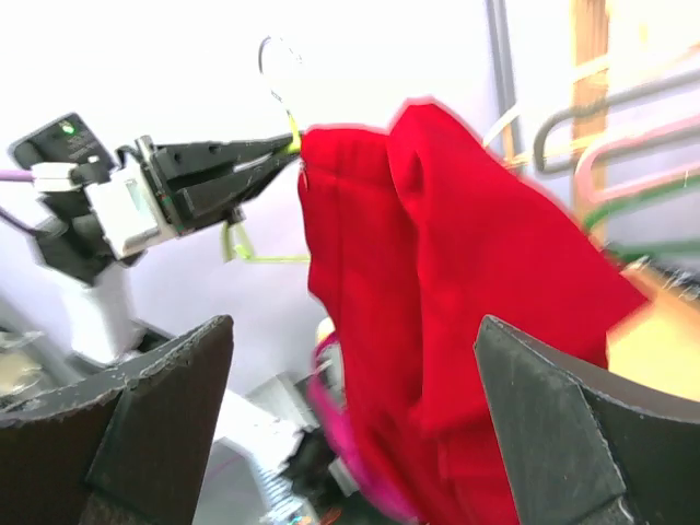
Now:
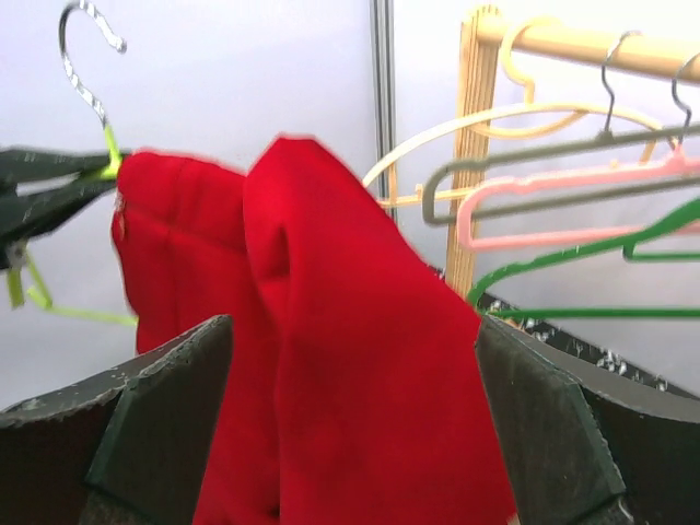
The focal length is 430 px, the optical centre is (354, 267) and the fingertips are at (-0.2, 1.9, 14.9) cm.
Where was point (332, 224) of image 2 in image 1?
[447, 161]
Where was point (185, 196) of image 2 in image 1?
[346, 154]
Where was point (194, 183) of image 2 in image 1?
[351, 144]
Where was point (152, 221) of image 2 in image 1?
[325, 175]
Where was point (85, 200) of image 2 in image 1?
[279, 169]
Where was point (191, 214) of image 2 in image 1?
[351, 166]
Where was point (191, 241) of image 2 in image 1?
[353, 184]
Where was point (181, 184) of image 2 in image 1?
[342, 146]
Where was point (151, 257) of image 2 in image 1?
[325, 201]
